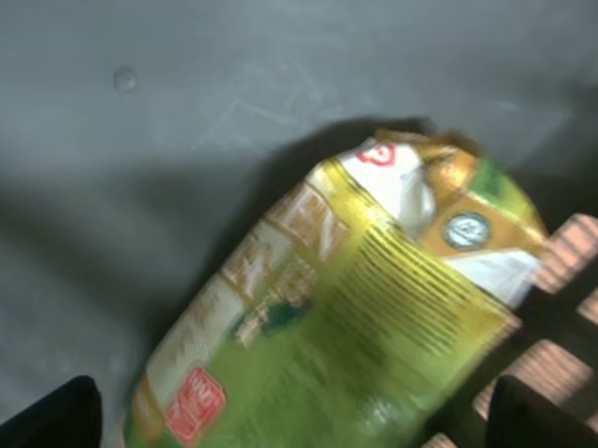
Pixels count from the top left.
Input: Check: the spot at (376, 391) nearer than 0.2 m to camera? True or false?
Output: true
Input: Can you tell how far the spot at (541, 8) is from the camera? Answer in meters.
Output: 0.151 m
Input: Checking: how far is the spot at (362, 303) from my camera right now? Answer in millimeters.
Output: 118 mm
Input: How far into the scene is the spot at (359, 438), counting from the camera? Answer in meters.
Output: 0.113 m
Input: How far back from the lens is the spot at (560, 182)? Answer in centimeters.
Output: 15.7 cm
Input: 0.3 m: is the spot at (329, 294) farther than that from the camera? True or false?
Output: false
